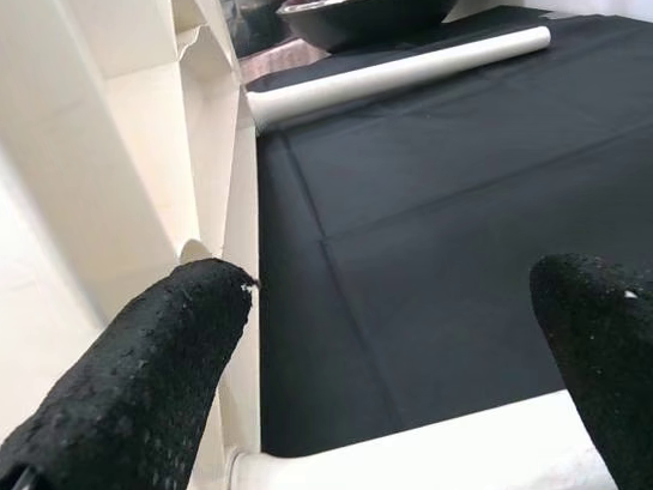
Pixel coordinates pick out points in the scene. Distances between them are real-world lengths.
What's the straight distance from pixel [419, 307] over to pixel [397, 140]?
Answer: around 27.4 centimetres
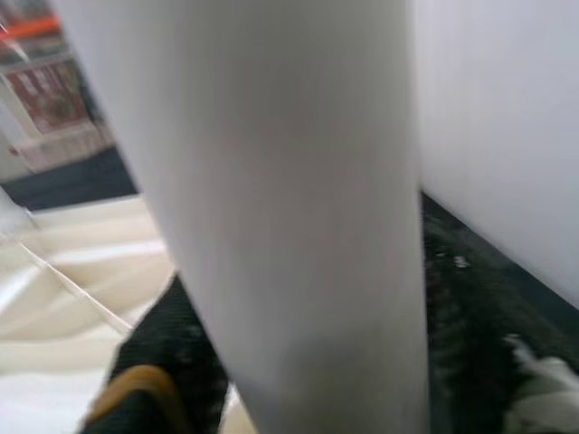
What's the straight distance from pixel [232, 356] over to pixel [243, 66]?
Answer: around 4.5 centimetres
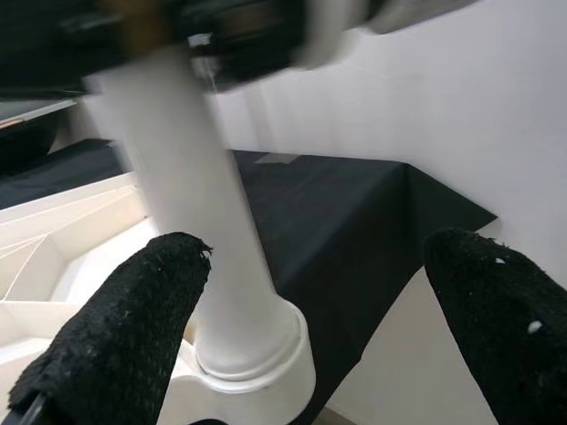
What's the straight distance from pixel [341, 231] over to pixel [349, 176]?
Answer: around 12.0 centimetres
